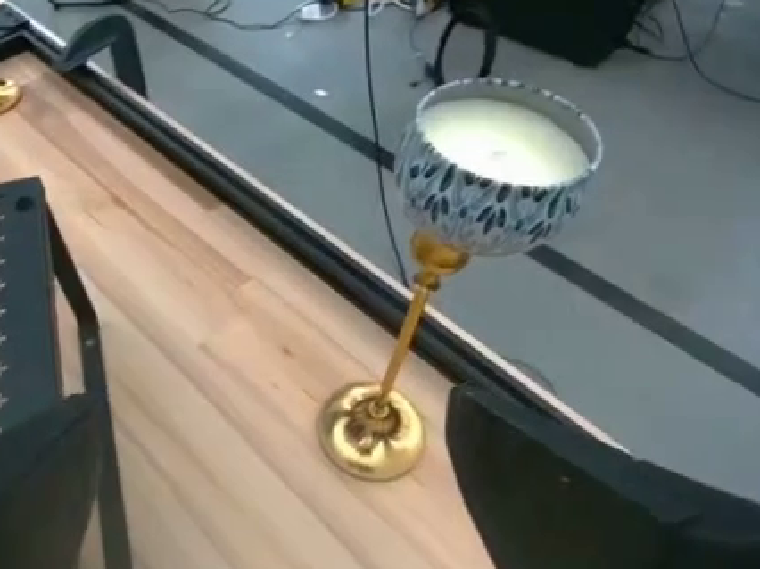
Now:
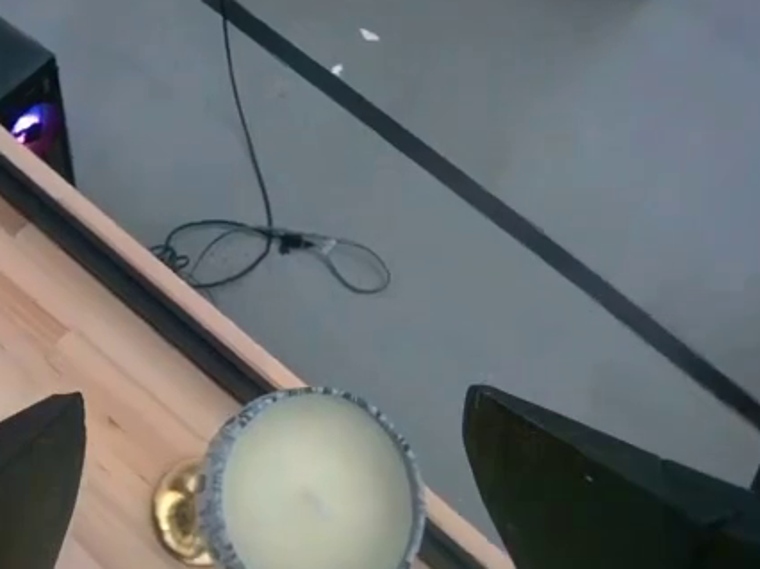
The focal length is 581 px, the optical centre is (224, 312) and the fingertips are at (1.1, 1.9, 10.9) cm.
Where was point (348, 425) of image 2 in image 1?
[523, 119]
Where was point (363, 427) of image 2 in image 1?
[534, 120]
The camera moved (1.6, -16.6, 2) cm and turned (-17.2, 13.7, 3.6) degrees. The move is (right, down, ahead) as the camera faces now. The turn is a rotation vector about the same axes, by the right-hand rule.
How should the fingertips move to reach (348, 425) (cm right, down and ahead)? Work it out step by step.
Match in image 1: (523, 119)
Lens distortion: small
Corrected for the turn = (523, 119) rotated by (17.2, -13.7, -3.6) degrees = (377, -90)
Parallax in y = -90 − 425 = -515 px
Pixels from centre = -90 − 312 = -402 px
Depth = (focal length × move down − pixels from centre × move ahead) ÷ parallax = (581 × (-16.6) − (-402) × 2) ÷ (-515) = (-9644.6 − (-804)) ÷ (-515) = -8840.6 ÷ (-515) = 17.2 cm
Right of the camera = (x − centre x) × depth ÷ focal length = (348 − 224) × 17.2 ÷ 581 = 3.7 cm
Down from the camera = (y − centre y) × depth ÷ focal length = (425 − 312) × 17.2 ÷ 581 = 3.3 cm
Offset = (right, down, depth) − fingertips = (3.7, 3.3, 17.2) − (1.1, 1.9, 10.9) = (2.6, 1.4, 6.3) cm
Between the fingers? no
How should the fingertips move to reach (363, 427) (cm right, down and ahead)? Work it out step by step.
Match in image 1: (534, 120)
Lens distortion: small
Corrected for the turn = (534, 120) rotated by (17.2, -13.7, -3.6) degrees = (387, -88)
Parallax in y = -88 − 427 = -515 px
Pixels from centre = -88 − 312 = -400 px
Depth = (focal length × move down − pixels from centre × move ahead) ÷ parallax = (581 × (-16.6) − (-400) × 2) ÷ (-515) = (-9644.6 − (-800)) ÷ (-515) = -8844.6 ÷ (-515) = 17.2 cm
Right of the camera = (x − centre x) × depth ÷ focal length = (363 − 224) × 17.2 ÷ 581 = 4.1 cm
Down from the camera = (y − centre y) × depth ÷ focal length = (427 − 312) × 17.2 ÷ 581 = 3.4 cm
Offset = (right, down, depth) − fingertips = (4.1, 3.4, 17.2) − (1.1, 1.9, 10.9) = (3.0, 1.5, 6.3) cm
Between the fingers? no
